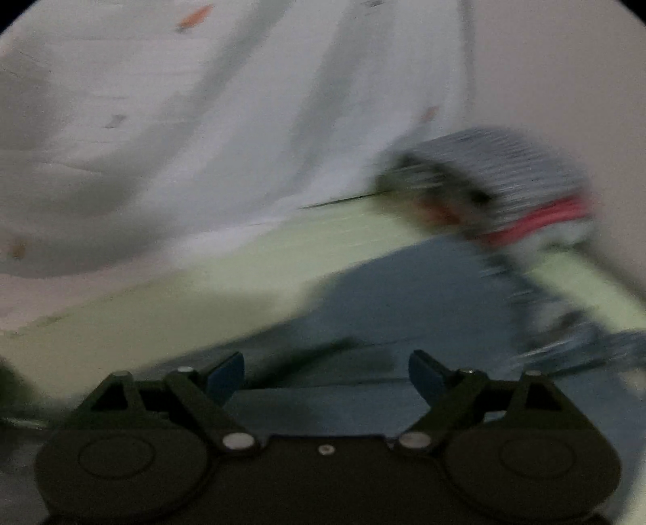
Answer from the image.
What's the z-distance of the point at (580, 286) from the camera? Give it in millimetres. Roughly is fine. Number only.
326
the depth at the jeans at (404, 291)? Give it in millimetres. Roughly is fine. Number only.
317
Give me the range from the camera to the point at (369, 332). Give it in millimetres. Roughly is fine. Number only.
275
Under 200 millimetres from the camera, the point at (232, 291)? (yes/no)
no
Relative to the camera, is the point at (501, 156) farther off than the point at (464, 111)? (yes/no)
no
